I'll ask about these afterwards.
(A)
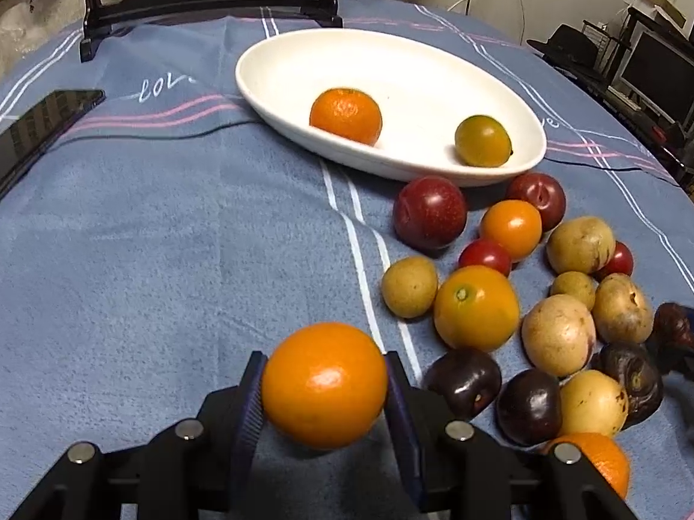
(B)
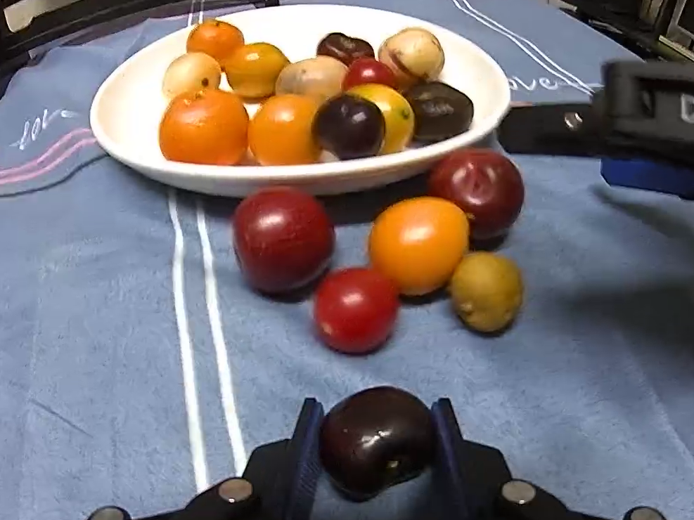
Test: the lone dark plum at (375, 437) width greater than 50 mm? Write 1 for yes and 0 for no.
0

